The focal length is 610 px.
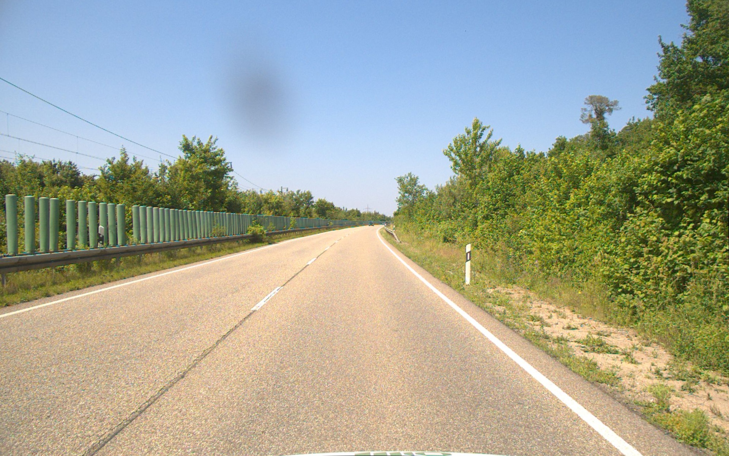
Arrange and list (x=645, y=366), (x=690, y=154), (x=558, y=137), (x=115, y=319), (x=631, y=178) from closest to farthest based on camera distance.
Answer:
(x=645, y=366), (x=115, y=319), (x=690, y=154), (x=631, y=178), (x=558, y=137)

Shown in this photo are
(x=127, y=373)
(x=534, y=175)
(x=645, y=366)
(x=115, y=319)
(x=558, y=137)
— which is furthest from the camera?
(x=558, y=137)

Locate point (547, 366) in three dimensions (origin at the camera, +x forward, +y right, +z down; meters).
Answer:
(6.78, 1.95, 1.50)

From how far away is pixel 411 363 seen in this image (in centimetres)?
682

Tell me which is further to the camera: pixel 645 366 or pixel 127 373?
pixel 645 366

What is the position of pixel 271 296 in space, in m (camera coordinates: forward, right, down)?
(12.53, -2.02, 1.40)

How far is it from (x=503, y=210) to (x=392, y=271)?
757 centimetres

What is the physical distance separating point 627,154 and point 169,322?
13.7 metres

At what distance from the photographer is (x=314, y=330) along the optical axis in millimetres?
8762

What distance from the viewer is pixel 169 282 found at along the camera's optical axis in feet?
48.7

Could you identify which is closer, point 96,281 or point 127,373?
point 127,373

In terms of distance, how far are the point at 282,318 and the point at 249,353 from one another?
2553 mm

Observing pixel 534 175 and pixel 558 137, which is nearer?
pixel 534 175

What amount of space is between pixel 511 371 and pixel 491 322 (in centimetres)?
336

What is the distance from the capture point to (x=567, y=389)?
19.3ft

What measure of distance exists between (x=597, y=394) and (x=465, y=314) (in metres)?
4.95

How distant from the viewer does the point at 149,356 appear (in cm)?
680

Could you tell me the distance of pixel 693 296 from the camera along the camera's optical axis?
9526 mm

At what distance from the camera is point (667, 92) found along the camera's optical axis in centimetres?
3584

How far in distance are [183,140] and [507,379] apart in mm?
38459

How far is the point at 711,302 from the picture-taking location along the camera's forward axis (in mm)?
9294

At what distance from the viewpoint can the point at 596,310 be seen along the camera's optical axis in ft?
39.0

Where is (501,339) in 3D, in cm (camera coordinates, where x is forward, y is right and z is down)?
(831, 177, 149)
